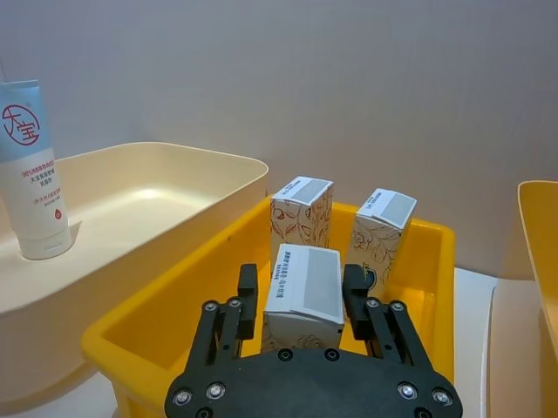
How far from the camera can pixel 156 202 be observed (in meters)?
0.504

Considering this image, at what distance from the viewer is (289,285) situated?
0.531ft

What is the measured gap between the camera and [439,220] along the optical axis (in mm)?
372

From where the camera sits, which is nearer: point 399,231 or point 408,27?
point 399,231

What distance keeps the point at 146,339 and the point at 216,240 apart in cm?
8.9

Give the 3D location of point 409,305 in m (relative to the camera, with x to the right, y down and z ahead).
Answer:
(0.118, 0.088, 0.312)

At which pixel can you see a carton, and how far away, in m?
(304, 292), 0.159 m

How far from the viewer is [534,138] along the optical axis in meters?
0.306

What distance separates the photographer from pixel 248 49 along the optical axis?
40.4cm

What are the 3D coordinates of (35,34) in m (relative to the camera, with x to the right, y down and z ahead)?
(-0.412, -0.294, 0.570)

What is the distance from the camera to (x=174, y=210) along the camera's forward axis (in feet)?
1.579

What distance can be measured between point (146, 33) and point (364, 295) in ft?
1.547

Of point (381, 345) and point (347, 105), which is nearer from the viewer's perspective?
point (381, 345)

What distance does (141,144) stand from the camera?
0.515m

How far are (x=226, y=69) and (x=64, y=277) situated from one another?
299mm

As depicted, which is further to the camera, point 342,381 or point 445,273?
point 445,273

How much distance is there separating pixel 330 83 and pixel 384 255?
214 mm

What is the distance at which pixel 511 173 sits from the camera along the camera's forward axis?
324 millimetres
